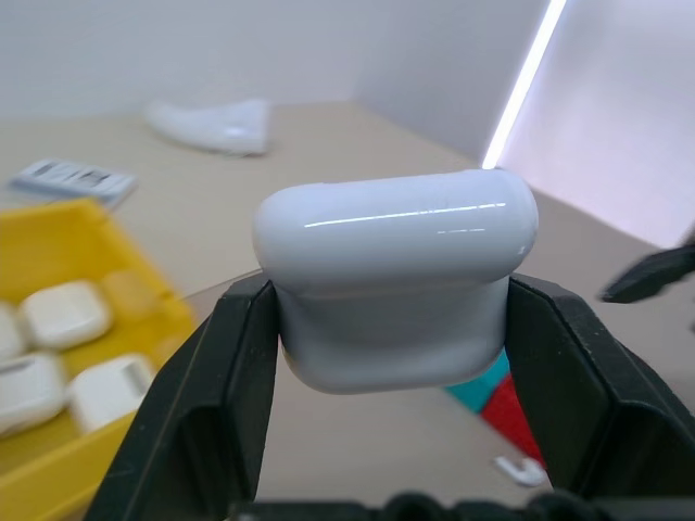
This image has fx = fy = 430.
Report the depth value at point (x=459, y=360). Answer in mm. Answer in JSON. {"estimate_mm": 92}
Straight-line distance, the white case at (x=395, y=277) to point (x=355, y=218)? Answer in mm. Answer in JSON. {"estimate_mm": 13}
please estimate depth for the white case at (x=395, y=277)
Answer in mm. Answer in JSON. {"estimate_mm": 77}
What's the z-distance of point (x=669, y=268) from the camera? Answer in mm. Answer in JSON. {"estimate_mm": 229}
Depth of point (x=578, y=456) from the viewer? Answer in mm. Answer in JSON. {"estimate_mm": 66}
Compute the depth of point (x=337, y=266) in camera coordinates. Answer in mm. Answer in JSON. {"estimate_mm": 76}
camera to point (x=416, y=327) longer than camera to point (x=12, y=454)? Answer in JSON. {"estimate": false}
